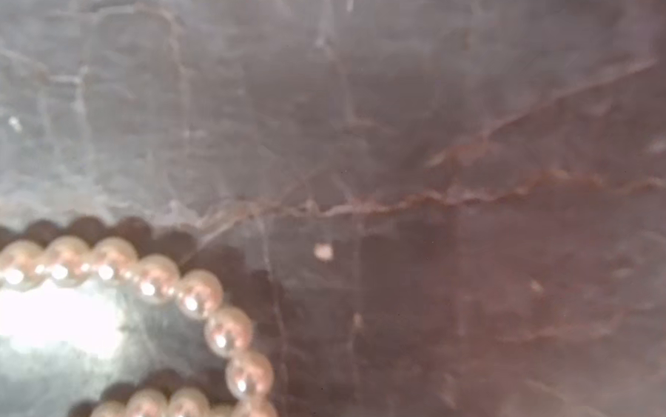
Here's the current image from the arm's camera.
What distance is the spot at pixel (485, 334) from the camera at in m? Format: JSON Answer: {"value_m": 0.096}
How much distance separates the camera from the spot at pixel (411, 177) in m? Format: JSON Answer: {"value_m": 0.086}
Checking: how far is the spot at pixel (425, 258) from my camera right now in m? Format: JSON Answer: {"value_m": 0.090}
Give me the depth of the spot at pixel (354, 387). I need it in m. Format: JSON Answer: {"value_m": 0.094}
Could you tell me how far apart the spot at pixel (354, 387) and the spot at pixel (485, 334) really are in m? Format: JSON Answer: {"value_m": 0.025}
